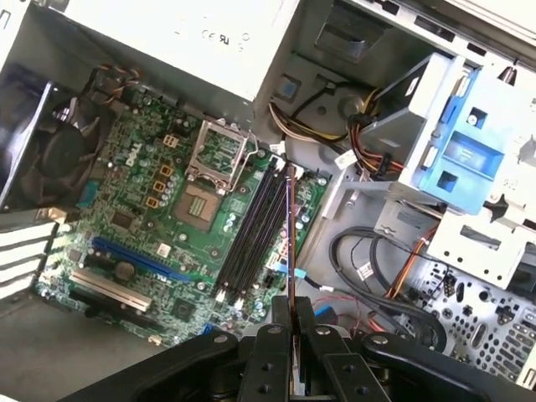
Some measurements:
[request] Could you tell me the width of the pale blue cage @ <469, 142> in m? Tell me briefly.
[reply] 0.043 m, roughly.
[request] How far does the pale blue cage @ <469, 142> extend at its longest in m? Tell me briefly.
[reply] Approximately 0.082 m.
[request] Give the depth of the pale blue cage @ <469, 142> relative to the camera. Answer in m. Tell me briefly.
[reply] Maybe 0.209 m.
